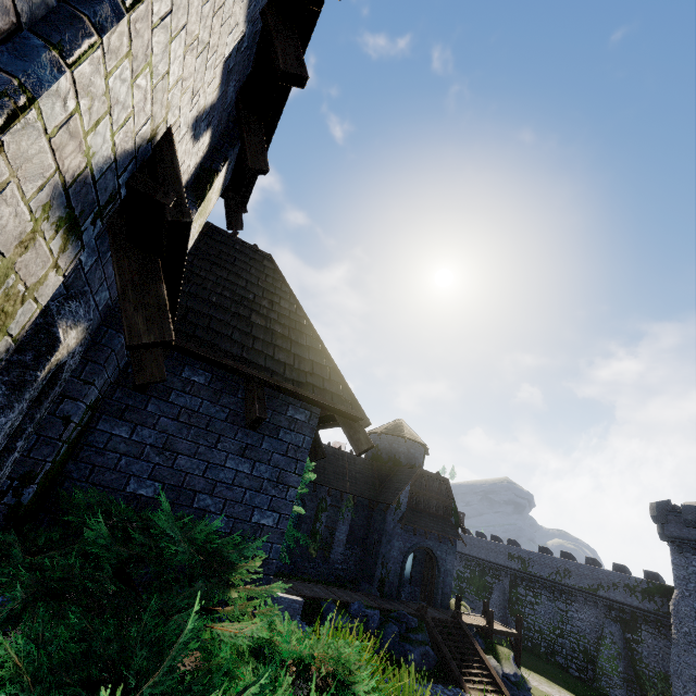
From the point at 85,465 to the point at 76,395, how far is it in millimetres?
1305

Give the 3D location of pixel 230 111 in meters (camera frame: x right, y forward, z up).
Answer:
(-1.55, 4.56, 3.10)

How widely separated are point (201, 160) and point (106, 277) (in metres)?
2.18

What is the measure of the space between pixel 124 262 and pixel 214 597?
309 cm

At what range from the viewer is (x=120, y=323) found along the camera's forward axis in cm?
356

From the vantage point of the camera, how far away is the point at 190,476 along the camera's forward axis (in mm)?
4488

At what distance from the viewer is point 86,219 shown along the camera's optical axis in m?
1.71

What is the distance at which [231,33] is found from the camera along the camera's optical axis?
8.19ft

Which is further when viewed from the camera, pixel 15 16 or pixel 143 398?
pixel 143 398

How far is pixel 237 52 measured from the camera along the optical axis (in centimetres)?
369

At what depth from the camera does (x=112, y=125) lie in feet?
5.09

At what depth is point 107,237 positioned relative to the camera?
8.66 ft

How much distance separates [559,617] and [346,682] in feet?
167

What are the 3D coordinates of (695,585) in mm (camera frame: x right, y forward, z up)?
(28986, 29031, -19823)

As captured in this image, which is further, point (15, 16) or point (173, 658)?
point (173, 658)

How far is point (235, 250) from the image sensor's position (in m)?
6.97

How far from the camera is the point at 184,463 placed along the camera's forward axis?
4492mm

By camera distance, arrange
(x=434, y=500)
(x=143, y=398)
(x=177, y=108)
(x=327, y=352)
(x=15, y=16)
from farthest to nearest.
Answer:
(x=434, y=500) → (x=327, y=352) → (x=143, y=398) → (x=177, y=108) → (x=15, y=16)

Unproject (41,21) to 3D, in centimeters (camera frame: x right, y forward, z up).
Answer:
(-96, 109, 103)

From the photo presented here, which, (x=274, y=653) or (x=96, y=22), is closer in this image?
(x=96, y=22)

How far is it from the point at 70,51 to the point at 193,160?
3.15 metres

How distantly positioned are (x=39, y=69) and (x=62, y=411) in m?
3.02

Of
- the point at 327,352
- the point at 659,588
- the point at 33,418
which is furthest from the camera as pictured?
the point at 659,588
